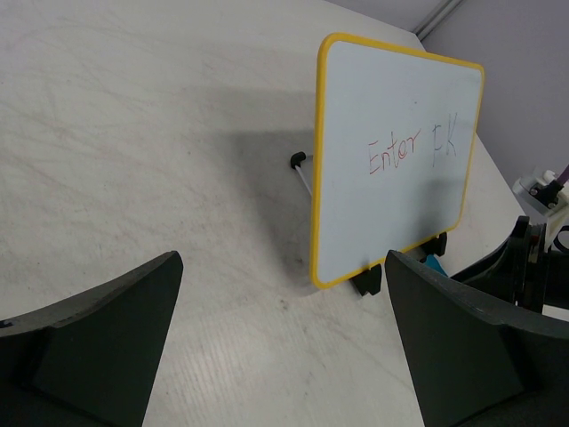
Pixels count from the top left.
[request] Fingertips to the thin prop leg @ x=300, y=162, what's the distance? A rough figure will do.
[reply] 26 centimeters
